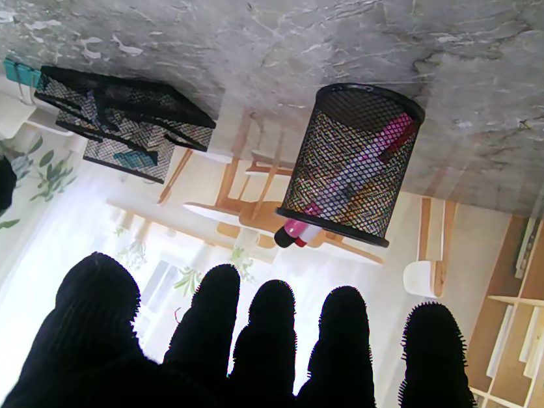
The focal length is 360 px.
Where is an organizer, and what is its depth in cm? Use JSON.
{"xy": [125, 120], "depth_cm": 42.8}
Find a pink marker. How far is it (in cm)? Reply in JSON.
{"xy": [363, 163], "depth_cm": 25.2}
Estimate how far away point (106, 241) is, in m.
0.819
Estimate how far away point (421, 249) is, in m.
0.491
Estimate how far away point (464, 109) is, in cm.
22.5
